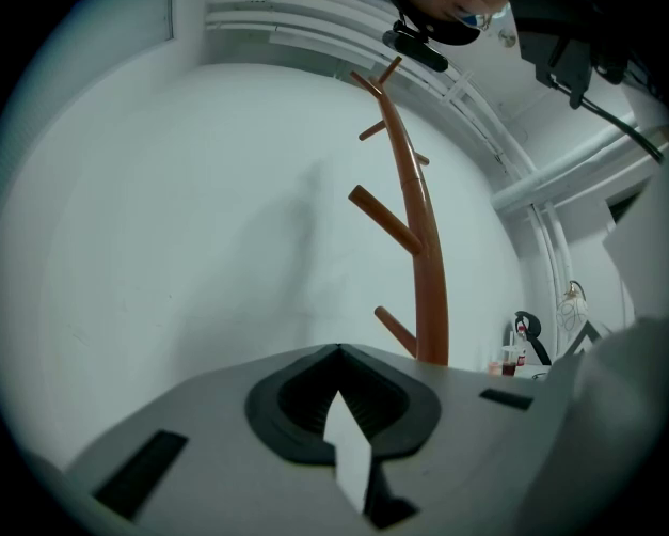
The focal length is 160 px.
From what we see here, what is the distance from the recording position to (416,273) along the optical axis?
0.15 meters

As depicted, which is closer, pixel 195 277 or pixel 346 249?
pixel 195 277

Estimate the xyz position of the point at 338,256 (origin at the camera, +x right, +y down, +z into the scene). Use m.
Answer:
(0.011, -0.029, 0.421)

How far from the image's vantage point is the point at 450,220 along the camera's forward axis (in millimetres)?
632

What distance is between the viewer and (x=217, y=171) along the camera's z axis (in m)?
0.35

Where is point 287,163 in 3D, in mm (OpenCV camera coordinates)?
(-141, -314, 428)

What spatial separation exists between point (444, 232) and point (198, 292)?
0.84m

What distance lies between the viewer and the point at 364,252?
1.474 ft

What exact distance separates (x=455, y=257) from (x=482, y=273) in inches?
11.46

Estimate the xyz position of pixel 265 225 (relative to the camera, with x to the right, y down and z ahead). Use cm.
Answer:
(-17.2, -10.5, 37.6)

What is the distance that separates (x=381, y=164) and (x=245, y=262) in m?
0.59

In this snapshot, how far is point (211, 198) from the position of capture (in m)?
0.34

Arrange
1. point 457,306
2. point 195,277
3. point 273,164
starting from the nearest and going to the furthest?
1. point 195,277
2. point 273,164
3. point 457,306

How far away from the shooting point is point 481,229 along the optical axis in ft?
2.46

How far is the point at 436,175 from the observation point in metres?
0.67

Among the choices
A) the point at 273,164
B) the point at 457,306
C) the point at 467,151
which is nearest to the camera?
the point at 273,164

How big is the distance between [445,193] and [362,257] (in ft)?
2.00

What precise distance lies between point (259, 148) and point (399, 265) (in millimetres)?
570

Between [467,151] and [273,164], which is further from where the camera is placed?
[467,151]

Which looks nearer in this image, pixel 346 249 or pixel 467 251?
pixel 346 249

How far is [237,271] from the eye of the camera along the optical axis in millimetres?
337

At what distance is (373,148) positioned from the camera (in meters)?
0.57

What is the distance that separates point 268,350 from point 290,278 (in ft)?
0.57
